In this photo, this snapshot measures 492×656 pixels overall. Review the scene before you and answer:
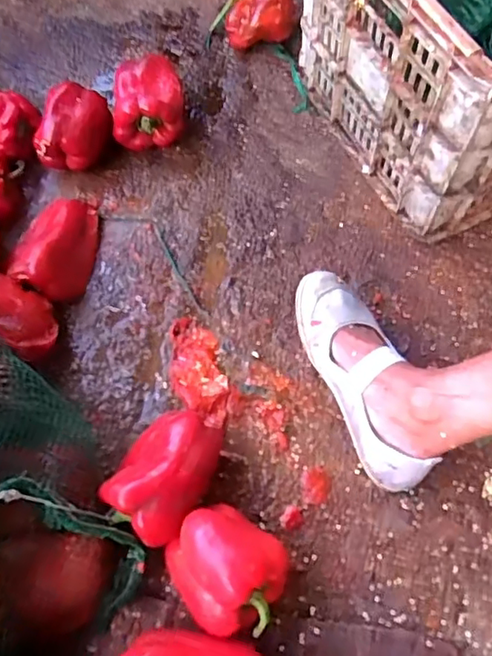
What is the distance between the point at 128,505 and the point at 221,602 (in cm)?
11.2

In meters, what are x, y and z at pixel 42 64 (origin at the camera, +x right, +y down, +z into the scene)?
(-0.297, -0.384, 0.820)

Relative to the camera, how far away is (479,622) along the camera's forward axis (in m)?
0.558

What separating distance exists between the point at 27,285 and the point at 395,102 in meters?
0.450

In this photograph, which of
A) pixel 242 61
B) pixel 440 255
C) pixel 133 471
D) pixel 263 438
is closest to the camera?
pixel 133 471

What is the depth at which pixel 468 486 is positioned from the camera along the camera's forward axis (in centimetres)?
60.0

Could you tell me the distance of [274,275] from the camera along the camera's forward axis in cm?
69.8

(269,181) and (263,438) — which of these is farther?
(269,181)

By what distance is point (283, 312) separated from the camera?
2.228 feet

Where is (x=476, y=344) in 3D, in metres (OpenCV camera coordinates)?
(0.265, 0.019, 0.659)

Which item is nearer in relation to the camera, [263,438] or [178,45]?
[263,438]

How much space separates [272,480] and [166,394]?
145 mm

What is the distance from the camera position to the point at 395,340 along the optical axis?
2.164 ft

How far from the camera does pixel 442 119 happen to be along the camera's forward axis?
53.7 centimetres

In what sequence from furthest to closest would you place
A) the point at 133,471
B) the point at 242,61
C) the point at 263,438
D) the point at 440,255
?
the point at 242,61, the point at 440,255, the point at 263,438, the point at 133,471

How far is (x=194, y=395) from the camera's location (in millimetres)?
641

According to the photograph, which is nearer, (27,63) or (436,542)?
(436,542)

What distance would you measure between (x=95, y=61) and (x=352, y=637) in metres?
0.780

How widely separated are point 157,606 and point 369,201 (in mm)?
508

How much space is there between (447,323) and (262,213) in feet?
0.868

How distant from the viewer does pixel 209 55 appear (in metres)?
0.824

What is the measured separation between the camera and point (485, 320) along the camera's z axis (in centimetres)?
66.6

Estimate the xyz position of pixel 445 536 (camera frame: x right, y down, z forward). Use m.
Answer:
(0.197, 0.203, 0.585)
